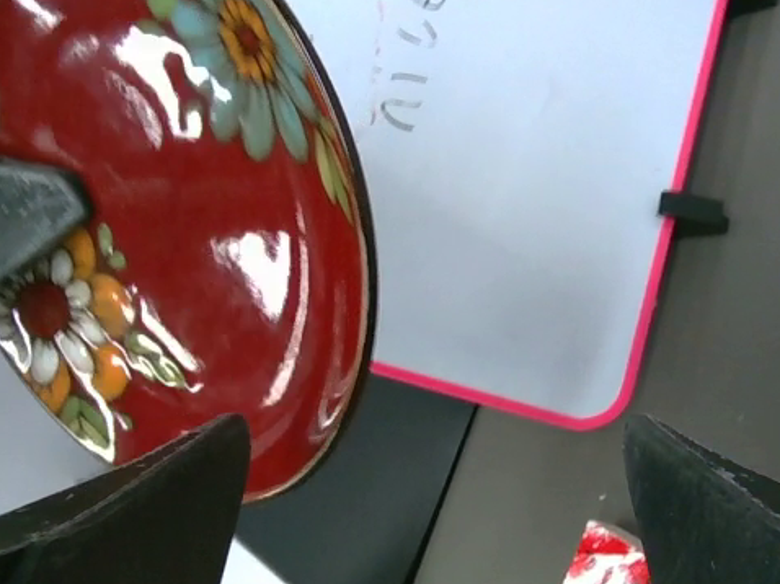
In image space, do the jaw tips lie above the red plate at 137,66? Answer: Nope.
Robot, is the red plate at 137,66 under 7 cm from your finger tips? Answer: Nope
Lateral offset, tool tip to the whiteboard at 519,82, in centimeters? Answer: That's 4.2 cm to the right.
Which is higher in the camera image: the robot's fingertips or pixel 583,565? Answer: The robot's fingertips are higher in the camera image.
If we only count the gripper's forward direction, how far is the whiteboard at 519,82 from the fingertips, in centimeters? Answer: Close to 25.2 cm.
